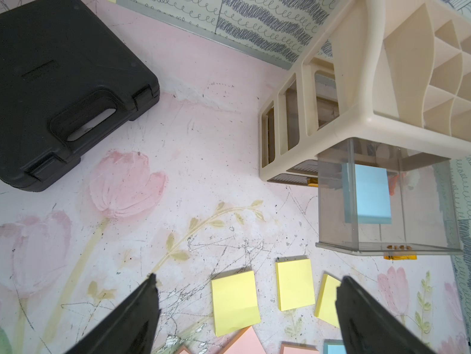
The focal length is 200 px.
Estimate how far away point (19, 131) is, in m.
0.24
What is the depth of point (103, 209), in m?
0.31
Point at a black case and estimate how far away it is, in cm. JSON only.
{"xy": [51, 69], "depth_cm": 27.3}
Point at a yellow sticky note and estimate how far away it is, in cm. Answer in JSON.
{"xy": [235, 305], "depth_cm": 33.9}
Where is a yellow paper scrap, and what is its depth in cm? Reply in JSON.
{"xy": [325, 311], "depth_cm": 39.5}
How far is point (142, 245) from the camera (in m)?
0.32
